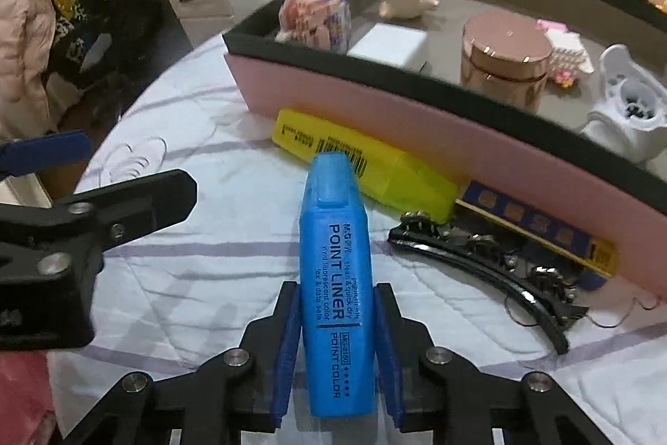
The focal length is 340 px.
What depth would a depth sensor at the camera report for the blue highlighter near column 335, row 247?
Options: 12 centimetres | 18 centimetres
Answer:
12 centimetres
